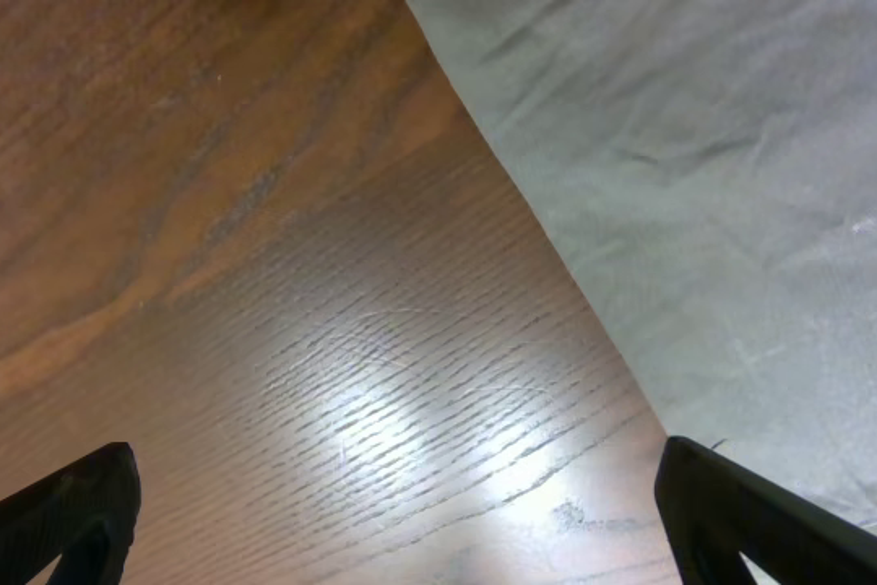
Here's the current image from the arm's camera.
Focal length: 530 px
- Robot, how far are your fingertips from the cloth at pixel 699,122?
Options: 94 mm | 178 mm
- 178 mm
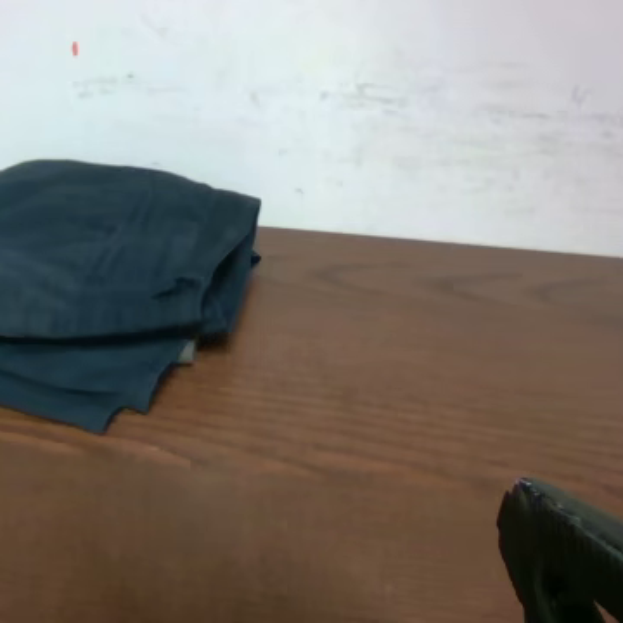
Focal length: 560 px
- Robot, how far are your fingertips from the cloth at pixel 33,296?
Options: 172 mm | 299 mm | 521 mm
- 299 mm
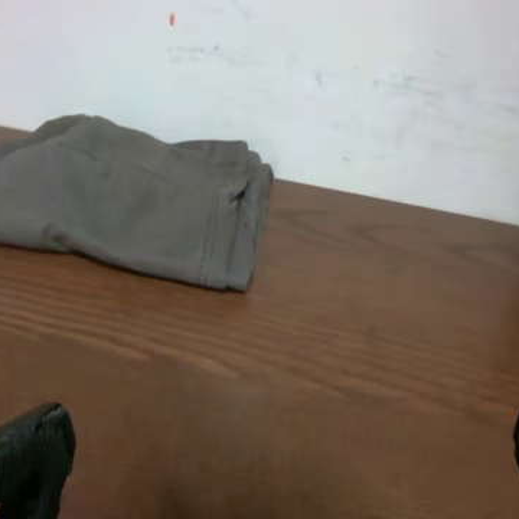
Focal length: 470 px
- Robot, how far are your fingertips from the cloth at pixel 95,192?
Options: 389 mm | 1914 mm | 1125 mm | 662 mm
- 389 mm
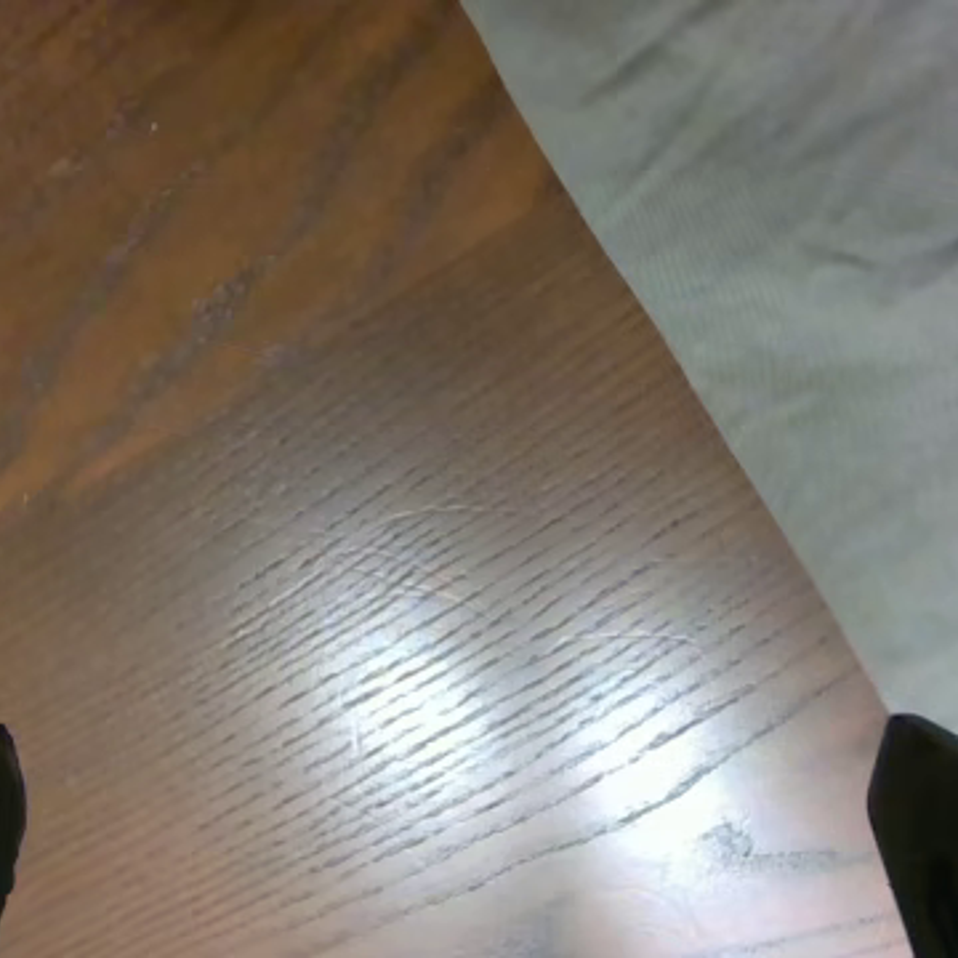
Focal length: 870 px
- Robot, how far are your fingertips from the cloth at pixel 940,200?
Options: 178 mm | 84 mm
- 178 mm
